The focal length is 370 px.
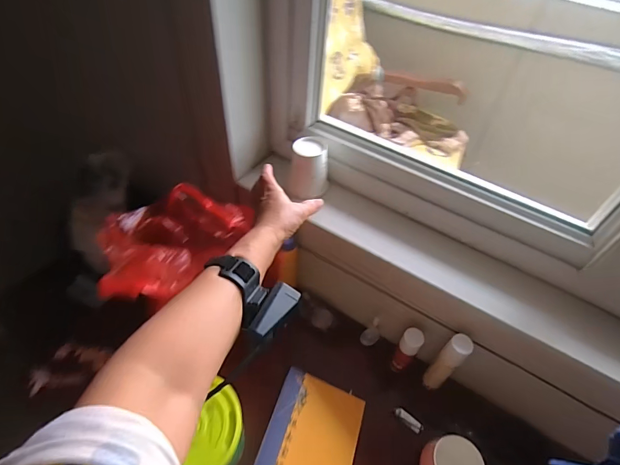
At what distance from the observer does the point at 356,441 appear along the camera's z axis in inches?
23.24

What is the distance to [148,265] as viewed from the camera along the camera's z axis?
46.5 cm

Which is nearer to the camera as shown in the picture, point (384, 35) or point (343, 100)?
point (343, 100)

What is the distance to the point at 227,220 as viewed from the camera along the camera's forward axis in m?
0.61

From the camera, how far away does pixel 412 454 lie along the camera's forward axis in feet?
1.93

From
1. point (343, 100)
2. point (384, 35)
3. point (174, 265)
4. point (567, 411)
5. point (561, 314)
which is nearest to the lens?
point (174, 265)

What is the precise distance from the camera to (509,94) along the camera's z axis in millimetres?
1682

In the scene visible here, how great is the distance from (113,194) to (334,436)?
2.042ft

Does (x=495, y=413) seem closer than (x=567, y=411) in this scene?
Yes

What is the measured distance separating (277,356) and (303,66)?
0.64 meters

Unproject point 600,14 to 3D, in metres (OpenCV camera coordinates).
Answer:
(1.095, -0.821, 1.372)

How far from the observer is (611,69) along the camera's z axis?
137.5cm

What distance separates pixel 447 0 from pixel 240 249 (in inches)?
73.81

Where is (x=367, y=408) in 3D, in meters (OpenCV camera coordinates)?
(0.097, 0.299, 0.635)

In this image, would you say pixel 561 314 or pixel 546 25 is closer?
pixel 561 314

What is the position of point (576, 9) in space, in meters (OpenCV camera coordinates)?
(1.042, -0.873, 1.421)

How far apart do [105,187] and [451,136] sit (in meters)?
1.34

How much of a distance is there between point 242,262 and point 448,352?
0.36m

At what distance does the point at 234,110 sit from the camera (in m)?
0.59

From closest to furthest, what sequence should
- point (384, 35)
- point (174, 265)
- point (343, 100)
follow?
point (174, 265) → point (343, 100) → point (384, 35)

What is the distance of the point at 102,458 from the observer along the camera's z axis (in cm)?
20.1

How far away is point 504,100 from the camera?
1711mm

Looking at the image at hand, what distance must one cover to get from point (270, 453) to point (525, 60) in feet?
5.83
